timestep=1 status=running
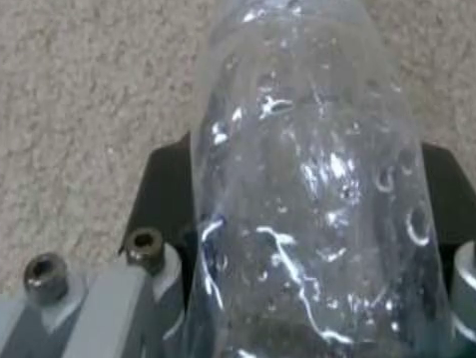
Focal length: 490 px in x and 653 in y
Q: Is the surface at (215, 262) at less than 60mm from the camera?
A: no
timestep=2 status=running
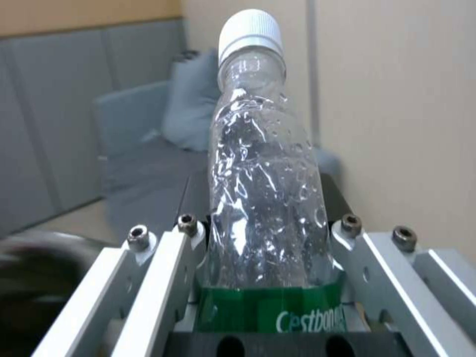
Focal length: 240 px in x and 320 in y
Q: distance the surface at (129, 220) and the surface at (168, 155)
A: The segment joining the surface at (129, 220) and the surface at (168, 155) has a length of 536mm.
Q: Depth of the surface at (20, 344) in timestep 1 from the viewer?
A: In camera coordinates, the surface at (20, 344) in timestep 1 has a depth of 83mm.
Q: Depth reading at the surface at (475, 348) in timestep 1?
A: The camera depth at the surface at (475, 348) in timestep 1 is 93mm.
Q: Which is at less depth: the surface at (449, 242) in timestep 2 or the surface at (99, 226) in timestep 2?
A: The nearer to the camera, of the surface at (449, 242) in timestep 2 and the surface at (99, 226) in timestep 2, is the surface at (449, 242) in timestep 2.
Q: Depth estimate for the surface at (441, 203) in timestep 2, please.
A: The surface at (441, 203) in timestep 2 sits 681mm from the camera.
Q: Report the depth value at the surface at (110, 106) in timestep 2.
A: In camera coordinates, the surface at (110, 106) in timestep 2 has a depth of 1626mm.
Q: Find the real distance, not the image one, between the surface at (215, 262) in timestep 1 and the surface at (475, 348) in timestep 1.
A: A string stretched from the surface at (215, 262) in timestep 1 to the surface at (475, 348) in timestep 1 would measure 52mm.
